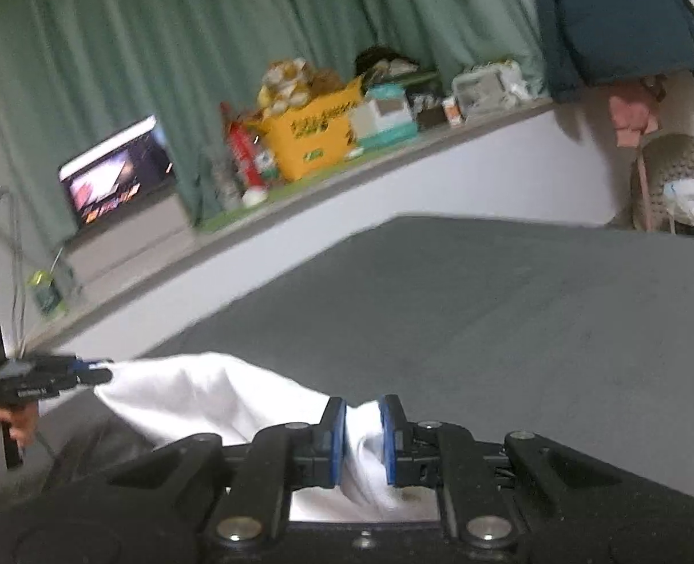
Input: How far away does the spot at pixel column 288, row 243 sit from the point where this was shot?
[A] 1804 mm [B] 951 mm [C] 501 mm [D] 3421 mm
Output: B
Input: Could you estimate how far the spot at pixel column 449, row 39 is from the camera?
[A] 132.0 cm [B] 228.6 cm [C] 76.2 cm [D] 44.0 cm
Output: A
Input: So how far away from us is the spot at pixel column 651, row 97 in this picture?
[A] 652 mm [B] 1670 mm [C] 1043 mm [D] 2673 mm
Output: C
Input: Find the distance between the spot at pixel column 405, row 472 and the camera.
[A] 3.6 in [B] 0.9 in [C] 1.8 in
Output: A
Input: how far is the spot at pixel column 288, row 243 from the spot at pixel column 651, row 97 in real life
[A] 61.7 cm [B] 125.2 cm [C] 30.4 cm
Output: B
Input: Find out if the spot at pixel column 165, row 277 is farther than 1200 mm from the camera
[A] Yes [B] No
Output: B
